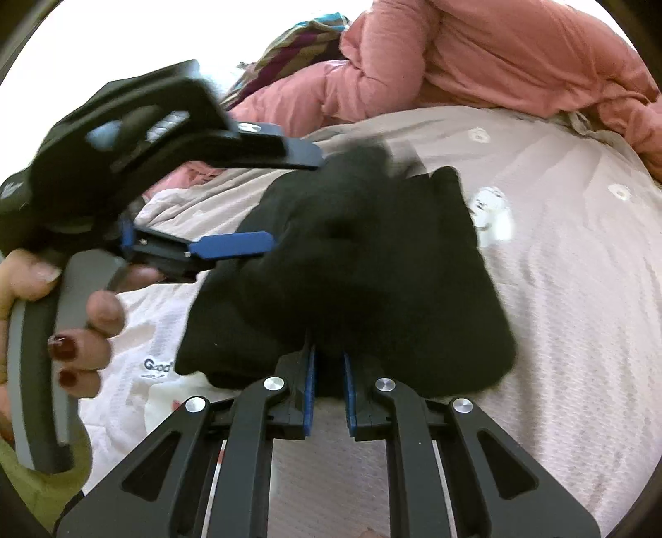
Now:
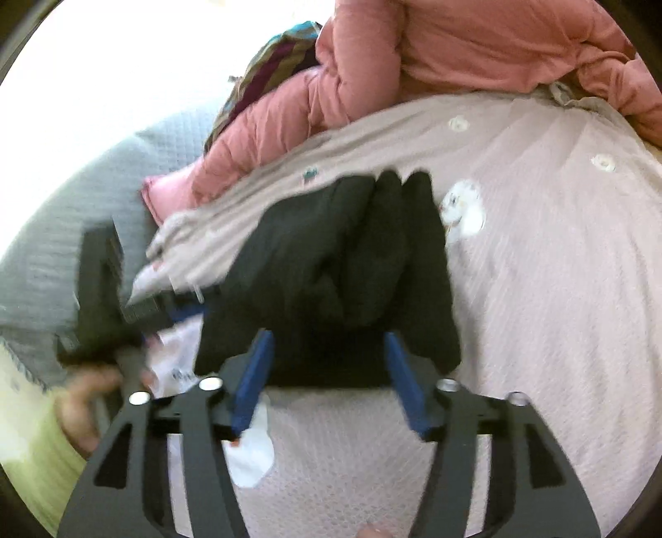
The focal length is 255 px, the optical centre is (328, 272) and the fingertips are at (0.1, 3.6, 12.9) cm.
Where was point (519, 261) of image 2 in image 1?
[554, 272]
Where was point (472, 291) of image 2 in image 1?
[511, 297]
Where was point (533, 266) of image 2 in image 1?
[567, 278]
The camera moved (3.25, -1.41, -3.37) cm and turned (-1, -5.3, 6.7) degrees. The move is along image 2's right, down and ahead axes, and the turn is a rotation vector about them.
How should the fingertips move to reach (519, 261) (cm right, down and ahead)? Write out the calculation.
Same point in image 1: (554, 272)
Lens distortion: too large to triangulate
Depth by eye ≈ 14.6 cm
Right of the camera ≈ 13.8 cm
Down from the camera ≈ -0.8 cm
From the fingertips = (right, down, depth) - fingertips = (13.8, -0.8, 14.6) - (0.1, 3.6, 12.9) = (13.7, -4.4, 1.7) cm
Between the fingers? no
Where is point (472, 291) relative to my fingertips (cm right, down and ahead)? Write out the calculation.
Same point in image 1: (511, 297)
Lens distortion: too large to triangulate
Depth by eye ≈ 15.8 cm
Right of the camera ≈ 10.1 cm
Down from the camera ≈ 1.4 cm
From the fingertips = (right, down, depth) - fingertips = (10.1, 1.4, 15.8) - (0.1, 3.6, 12.9) = (10.0, -2.2, 2.9) cm
Between the fingers? no
